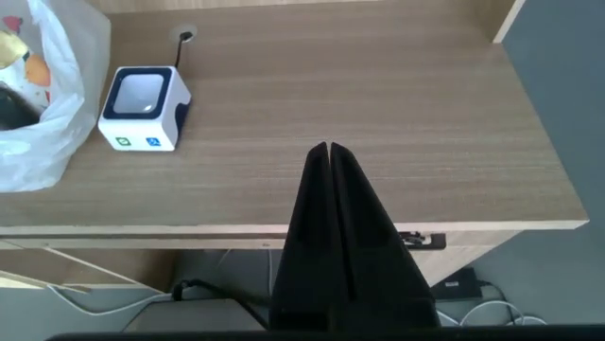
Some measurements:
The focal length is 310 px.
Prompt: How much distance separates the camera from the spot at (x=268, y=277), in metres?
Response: 1.004 metres

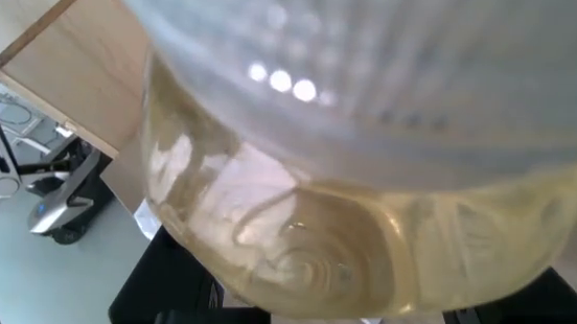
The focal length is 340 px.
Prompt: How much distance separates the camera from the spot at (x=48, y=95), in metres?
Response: 0.649 metres

